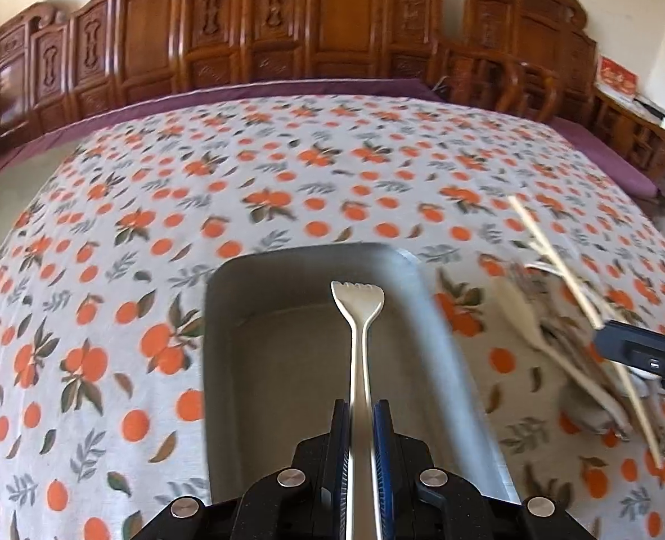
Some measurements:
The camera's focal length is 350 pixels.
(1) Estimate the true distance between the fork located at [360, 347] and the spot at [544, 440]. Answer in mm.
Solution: 150 mm
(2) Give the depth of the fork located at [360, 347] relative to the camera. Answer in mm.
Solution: 135 mm
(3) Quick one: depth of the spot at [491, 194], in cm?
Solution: 37.5 cm
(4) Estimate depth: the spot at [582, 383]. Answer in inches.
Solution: 7.7 in
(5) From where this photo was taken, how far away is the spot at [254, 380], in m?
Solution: 0.198 m
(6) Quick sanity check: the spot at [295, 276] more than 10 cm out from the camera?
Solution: yep
